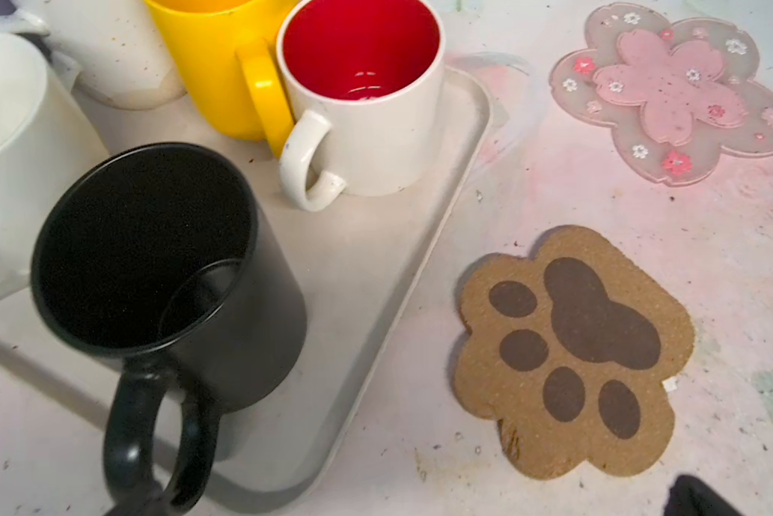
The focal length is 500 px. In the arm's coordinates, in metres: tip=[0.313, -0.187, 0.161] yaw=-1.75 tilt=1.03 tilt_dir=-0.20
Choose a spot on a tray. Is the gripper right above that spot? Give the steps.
Tray: pixel (360, 246)
Spot straight below the gripper: (404, 514)
Gap right in the picture ≈ -0.026 m
Gap up in the picture ≈ 0.122 m
Picture right, in the arm's axes = (cos(yaw), sin(yaw)) = (cos(-1.75), sin(-1.75)) = (-0.178, -0.984)
Picture up, in the arm's axes = (-sin(yaw), cos(yaw)) = (0.984, -0.178)
Move = gap right × picture right + gap up × picture up = -0.026 × (-0.178, -0.984) + 0.122 × (0.984, -0.178) = (0.125, 0.004) m
Target = tip + move = (0.313, -0.187) + (0.125, 0.004) = (0.438, -0.183) m
Distance to move = √(0.125² + 0.004²) = 0.125 m
Lined up (within 0.02 m)? 0.125 ≥ 0.02, so no
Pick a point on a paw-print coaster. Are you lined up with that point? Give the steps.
Paw-print coaster: pixel (575, 349)
Spot straight below the gripper: (404, 514)
Gap right in the picture ≈ 0.087 m
Gap up in the picture ≈ 0.068 m
Picture right, in the arm's axes = (cos(yaw), sin(yaw)) = (cos(-1.75), sin(-1.75)) = (-0.178, -0.984)
Picture up, in the arm's axes = (-sin(yaw), cos(yaw)) = (0.984, -0.178)
Move = gap right × picture right + gap up × picture up = 0.087 × (-0.178, -0.984) + 0.068 × (0.984, -0.178) = (0.051, -0.098) m
Target = tip + move = (0.313, -0.187) + (0.051, -0.098) = (0.364, -0.285) m
Distance to move = √(0.051² + (-0.098)²) = 0.110 m
Lined up (within 0.02 m)? 0.110 ≥ 0.02, so no
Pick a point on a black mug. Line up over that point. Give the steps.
Black mug: pixel (160, 281)
Spot straight below the gripper: (404, 514)
Gap right in the picture ≈ -0.124 m
Gap up in the picture ≈ 0.094 m
Picture right, in the arm's axes = (cos(yaw), sin(yaw)) = (cos(-1.75), sin(-1.75)) = (-0.178, -0.984)
Picture up, in the arm's axes = (-sin(yaw), cos(yaw)) = (0.984, -0.178)
Move = gap right × picture right + gap up × picture up = -0.124 × (-0.178, -0.984) + 0.094 × (0.984, -0.178) = (0.115, 0.105) m
Target = tip + move = (0.313, -0.187) + (0.115, 0.105) = (0.428, -0.082) m
Distance to move = √(0.115² + 0.105²) = 0.156 m
Lined up before moving (within 0.02 m)? 0.156 ≥ 0.02, so no
